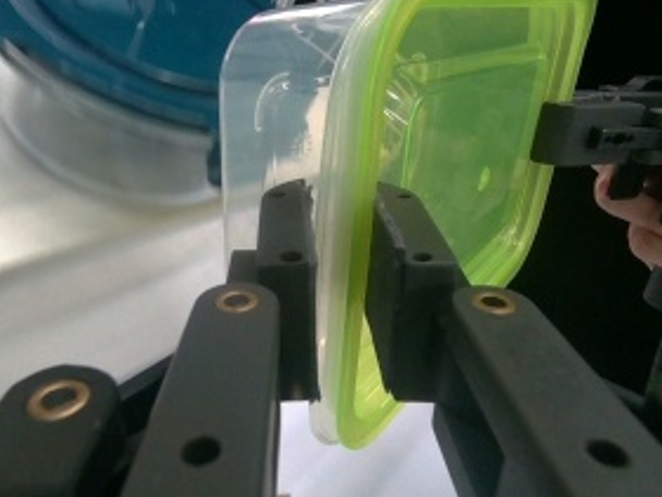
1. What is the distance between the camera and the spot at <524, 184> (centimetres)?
21.9 centimetres.
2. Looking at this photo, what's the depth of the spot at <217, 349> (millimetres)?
64 millimetres.
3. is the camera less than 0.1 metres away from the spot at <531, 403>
Yes.
